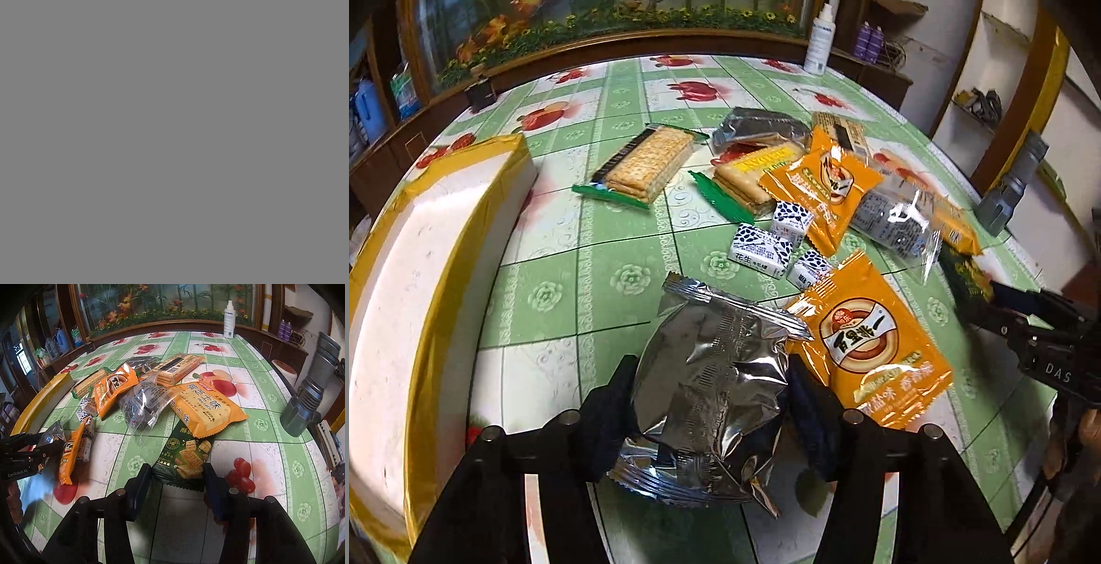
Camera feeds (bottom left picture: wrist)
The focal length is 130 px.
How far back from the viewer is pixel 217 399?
0.152m

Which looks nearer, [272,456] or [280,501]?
[280,501]

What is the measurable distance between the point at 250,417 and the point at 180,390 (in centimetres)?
10.5

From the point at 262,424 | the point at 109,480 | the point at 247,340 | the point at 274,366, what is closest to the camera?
the point at 109,480

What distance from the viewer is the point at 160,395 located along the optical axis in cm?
14.4

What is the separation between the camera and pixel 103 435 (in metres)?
0.166

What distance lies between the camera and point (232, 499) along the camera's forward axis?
68 millimetres

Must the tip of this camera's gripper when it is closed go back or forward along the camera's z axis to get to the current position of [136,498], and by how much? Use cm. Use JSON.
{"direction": "back", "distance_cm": 5.8}

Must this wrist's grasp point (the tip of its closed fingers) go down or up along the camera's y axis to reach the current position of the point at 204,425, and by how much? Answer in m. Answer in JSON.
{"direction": "up", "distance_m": 0.043}

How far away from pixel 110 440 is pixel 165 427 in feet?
0.244

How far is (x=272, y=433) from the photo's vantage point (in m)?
0.147

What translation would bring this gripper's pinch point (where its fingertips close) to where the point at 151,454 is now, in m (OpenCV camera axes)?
(-0.028, -0.012, 0.016)

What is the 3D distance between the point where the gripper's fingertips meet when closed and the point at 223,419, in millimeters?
70

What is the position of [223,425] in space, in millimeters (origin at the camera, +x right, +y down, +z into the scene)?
(51, -8, 136)

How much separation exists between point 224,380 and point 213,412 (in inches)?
4.79

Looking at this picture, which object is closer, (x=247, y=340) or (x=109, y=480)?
(x=109, y=480)

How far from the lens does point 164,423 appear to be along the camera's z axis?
0.169m

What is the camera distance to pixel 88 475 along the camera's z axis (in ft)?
0.432

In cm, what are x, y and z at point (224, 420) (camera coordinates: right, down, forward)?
(5.2, -1.3, 13.6)

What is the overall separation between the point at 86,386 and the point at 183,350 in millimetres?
267

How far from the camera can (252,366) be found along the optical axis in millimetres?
258

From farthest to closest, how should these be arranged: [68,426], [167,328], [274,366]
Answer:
[167,328] → [274,366] → [68,426]

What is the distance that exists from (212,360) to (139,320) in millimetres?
1179

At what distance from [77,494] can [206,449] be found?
164mm

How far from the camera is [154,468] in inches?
4.66

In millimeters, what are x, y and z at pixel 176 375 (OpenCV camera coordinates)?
(1, -95, 206)
